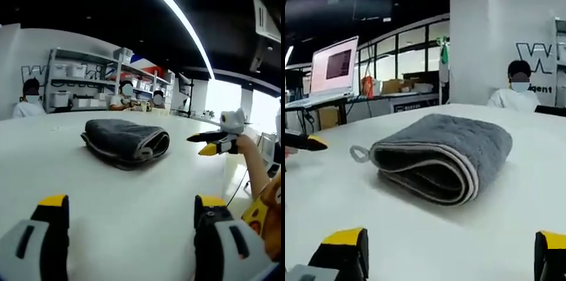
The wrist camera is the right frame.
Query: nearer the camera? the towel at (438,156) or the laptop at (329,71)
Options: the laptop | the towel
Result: the towel
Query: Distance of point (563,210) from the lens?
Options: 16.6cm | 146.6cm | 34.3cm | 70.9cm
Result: 16.6cm
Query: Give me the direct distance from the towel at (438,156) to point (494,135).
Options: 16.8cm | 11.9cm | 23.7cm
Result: 11.9cm
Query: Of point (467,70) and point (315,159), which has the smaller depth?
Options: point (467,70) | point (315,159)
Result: point (315,159)
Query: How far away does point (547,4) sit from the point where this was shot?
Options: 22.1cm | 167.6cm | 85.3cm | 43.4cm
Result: 167.6cm
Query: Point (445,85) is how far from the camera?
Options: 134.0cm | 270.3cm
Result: 270.3cm
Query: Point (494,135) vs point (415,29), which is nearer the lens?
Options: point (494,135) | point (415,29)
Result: point (494,135)
